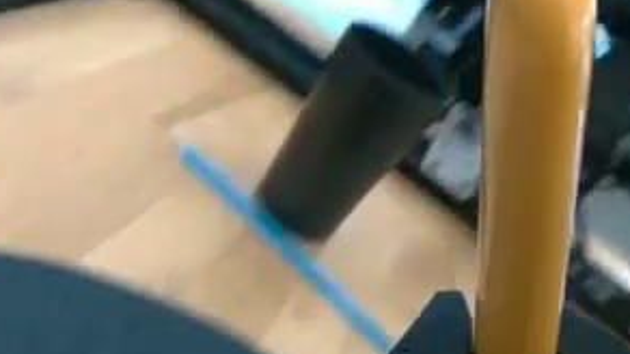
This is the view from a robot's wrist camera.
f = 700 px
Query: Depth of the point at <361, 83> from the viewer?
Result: 396 mm
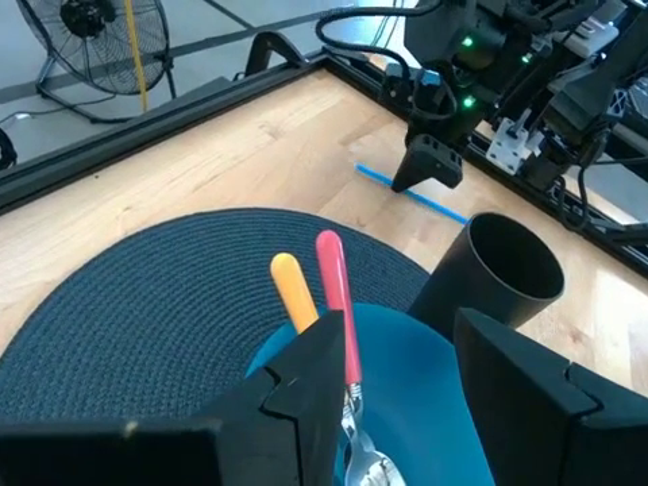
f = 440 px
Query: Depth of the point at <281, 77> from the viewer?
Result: 579 mm
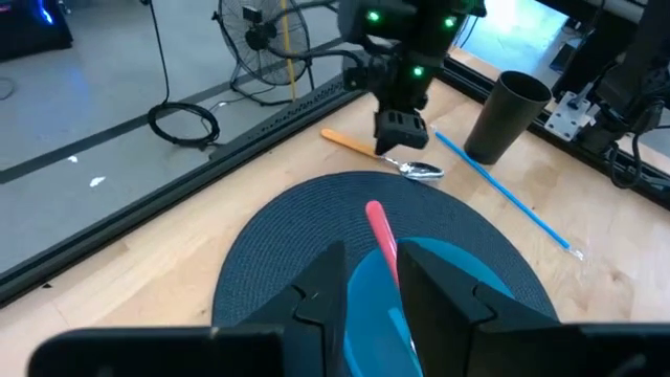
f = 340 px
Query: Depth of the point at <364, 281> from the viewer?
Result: 316 mm
